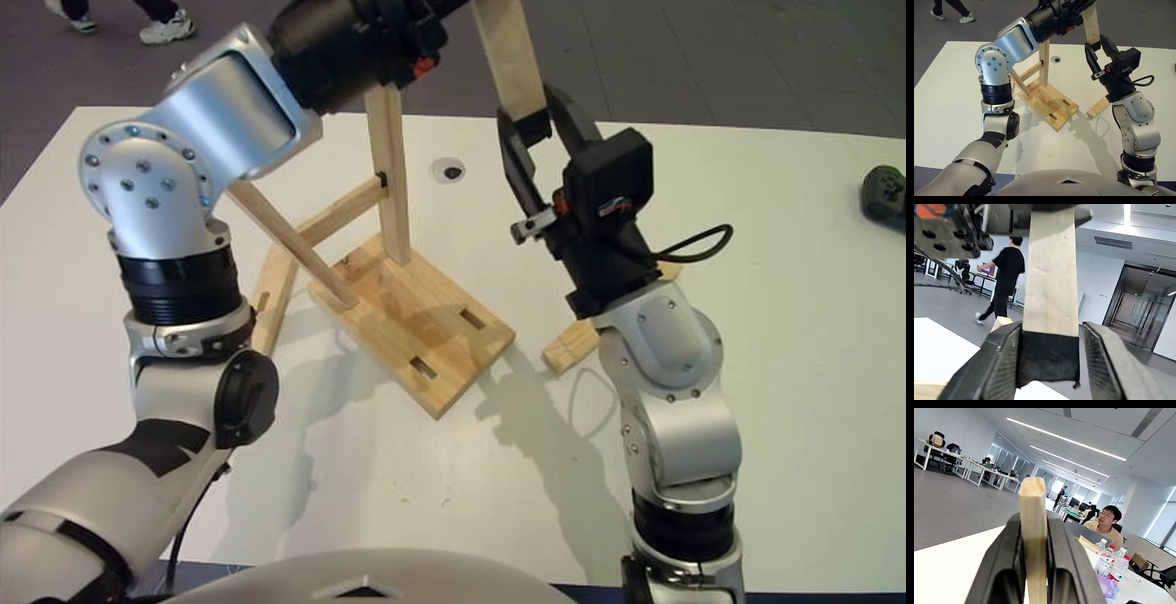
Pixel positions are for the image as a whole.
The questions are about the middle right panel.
the loose leg seen at (1050, 269) depth from viewpoint (metres): 0.11
range to the spot at (1068, 328) (metres): 0.09
the spot at (918, 391) depth from viewpoint (metres): 0.32
